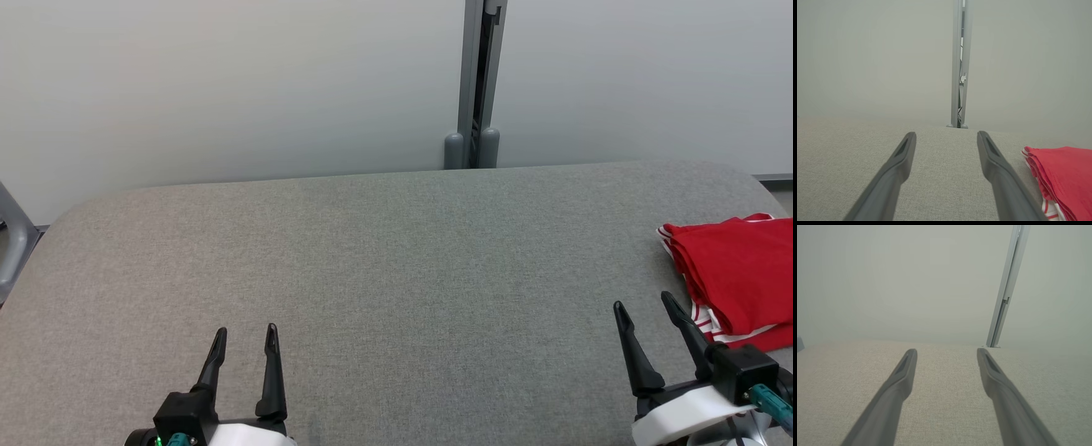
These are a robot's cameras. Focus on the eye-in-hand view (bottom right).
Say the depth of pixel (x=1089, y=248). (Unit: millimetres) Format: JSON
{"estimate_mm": 646}

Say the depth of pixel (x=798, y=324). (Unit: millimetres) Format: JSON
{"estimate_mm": 713}

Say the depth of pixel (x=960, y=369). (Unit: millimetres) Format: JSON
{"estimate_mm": 371}

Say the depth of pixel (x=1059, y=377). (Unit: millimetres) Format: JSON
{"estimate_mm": 375}

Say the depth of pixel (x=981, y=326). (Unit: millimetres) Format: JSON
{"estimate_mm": 787}

